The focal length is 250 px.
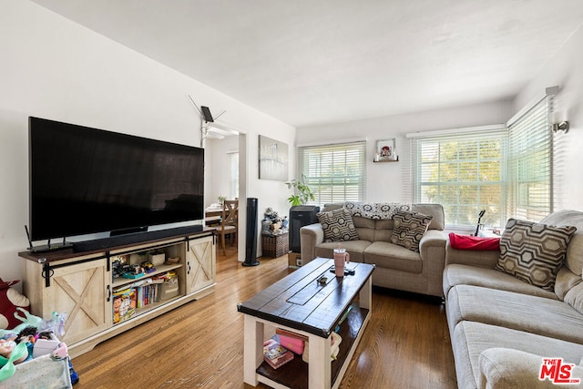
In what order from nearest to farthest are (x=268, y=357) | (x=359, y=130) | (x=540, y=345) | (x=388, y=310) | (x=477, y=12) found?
(x=540, y=345) < (x=268, y=357) < (x=477, y=12) < (x=388, y=310) < (x=359, y=130)

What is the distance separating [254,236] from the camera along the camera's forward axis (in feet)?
12.1

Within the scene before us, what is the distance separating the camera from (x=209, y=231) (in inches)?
105

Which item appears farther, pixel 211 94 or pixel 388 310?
pixel 211 94

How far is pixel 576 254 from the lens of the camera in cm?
157

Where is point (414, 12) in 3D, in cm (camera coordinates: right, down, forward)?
(88, -131, 178)

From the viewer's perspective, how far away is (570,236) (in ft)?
5.40

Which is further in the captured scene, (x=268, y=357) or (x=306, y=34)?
(x=306, y=34)

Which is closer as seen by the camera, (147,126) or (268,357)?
(268,357)

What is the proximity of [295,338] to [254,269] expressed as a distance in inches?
81.2

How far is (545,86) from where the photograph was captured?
250cm

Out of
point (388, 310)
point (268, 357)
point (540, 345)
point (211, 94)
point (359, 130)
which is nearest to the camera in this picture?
point (540, 345)

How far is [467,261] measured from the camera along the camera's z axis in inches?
85.3

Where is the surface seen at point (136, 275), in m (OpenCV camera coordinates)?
(-1.28, 0.67, 2.05)

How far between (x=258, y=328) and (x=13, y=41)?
8.05 feet

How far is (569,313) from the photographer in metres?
1.32

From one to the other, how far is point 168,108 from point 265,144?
1763 mm

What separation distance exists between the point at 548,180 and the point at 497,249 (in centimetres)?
98

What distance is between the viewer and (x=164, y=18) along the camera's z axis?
1893 millimetres

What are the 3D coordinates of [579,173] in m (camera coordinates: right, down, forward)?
(2.23, -0.16, 1.92)

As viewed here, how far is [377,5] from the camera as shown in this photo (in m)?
1.72

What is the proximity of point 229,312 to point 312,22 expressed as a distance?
8.34 feet

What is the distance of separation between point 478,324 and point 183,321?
2104 mm
